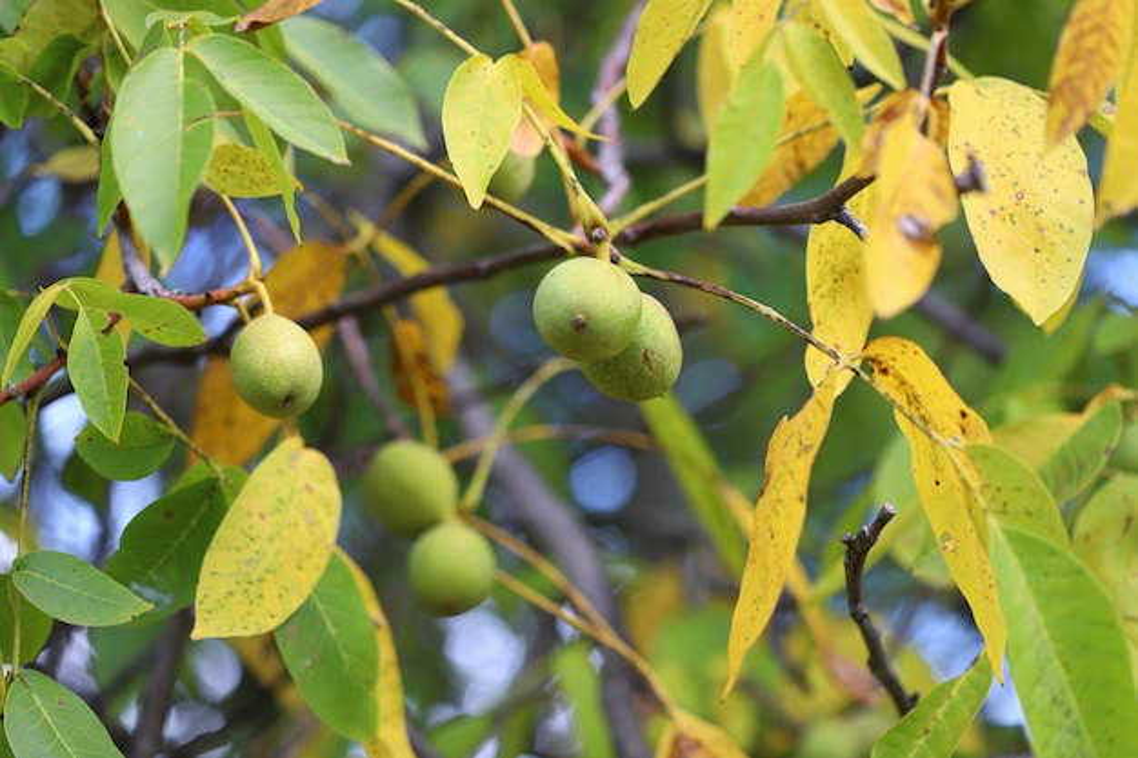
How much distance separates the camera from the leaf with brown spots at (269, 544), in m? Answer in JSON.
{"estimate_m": 0.914}

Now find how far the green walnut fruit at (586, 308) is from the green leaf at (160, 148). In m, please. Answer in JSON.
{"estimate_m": 0.186}

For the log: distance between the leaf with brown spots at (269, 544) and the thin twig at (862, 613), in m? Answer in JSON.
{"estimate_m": 0.286}

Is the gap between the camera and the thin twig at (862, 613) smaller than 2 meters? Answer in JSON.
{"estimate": true}

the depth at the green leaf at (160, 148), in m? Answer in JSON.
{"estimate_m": 0.781}

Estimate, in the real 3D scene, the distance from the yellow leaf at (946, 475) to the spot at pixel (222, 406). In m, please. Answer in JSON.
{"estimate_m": 0.506}

